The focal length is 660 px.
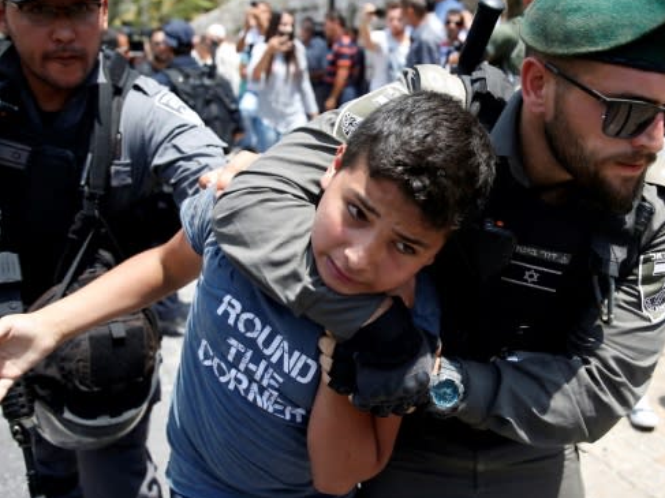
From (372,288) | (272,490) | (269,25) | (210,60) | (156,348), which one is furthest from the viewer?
(210,60)

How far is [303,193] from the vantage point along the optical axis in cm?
136

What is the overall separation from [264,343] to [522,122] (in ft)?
2.47

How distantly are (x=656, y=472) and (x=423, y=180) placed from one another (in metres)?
2.35

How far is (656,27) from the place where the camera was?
1.19m

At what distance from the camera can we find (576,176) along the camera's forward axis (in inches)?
52.1

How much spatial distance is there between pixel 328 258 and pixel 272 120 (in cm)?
641

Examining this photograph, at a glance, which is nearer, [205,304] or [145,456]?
[205,304]

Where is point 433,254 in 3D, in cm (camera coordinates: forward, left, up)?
(119, -19, -1)

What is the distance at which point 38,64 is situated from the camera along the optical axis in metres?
2.09

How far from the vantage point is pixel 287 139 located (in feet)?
4.96

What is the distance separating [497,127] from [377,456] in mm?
765

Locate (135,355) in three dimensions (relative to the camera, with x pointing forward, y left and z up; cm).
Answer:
(190, 55, -30)

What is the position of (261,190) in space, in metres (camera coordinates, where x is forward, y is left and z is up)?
(1.34, 0.14, 0.12)

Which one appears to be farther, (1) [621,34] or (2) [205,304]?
(2) [205,304]

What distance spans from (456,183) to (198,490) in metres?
0.94

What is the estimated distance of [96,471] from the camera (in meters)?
2.08

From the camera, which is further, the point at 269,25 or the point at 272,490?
the point at 269,25

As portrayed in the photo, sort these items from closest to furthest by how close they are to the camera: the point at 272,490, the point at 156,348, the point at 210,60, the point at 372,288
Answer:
1. the point at 372,288
2. the point at 272,490
3. the point at 156,348
4. the point at 210,60

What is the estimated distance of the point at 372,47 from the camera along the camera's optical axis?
7919mm

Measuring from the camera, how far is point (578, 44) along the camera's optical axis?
1246 mm

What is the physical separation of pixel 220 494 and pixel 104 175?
1.06m

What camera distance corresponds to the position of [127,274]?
1646 mm
